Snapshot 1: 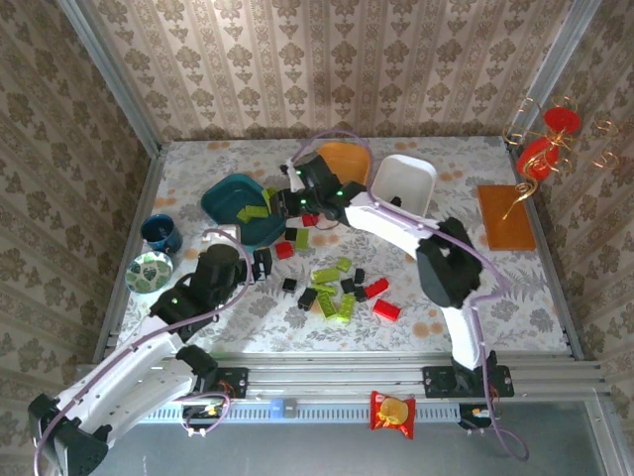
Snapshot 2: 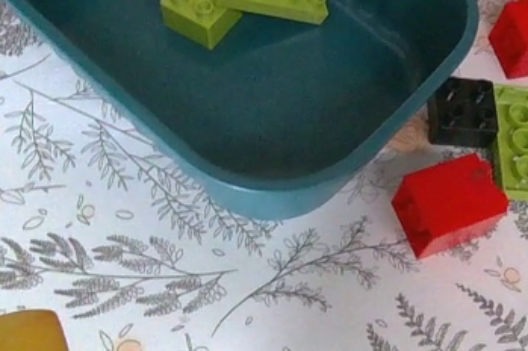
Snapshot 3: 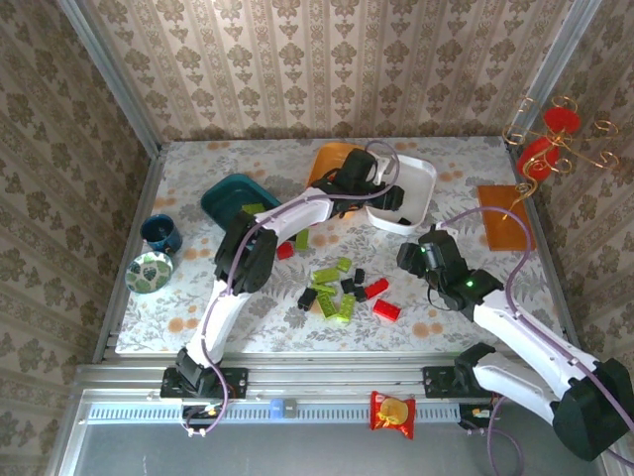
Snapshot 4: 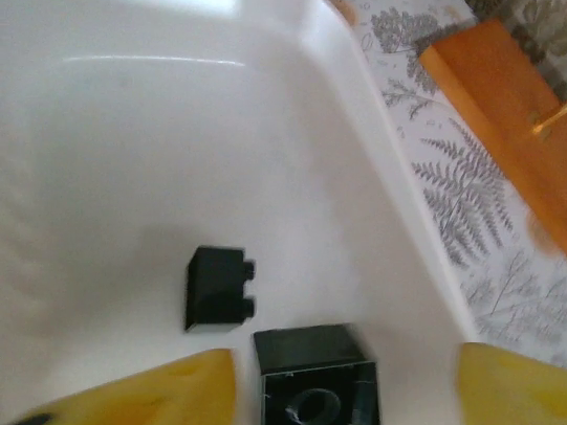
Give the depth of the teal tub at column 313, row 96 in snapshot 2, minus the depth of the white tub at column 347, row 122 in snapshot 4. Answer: 0.098 m.
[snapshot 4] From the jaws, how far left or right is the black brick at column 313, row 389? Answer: Left 0.012 m.
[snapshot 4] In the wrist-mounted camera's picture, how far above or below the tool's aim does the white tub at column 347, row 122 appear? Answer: Up 0.022 m.
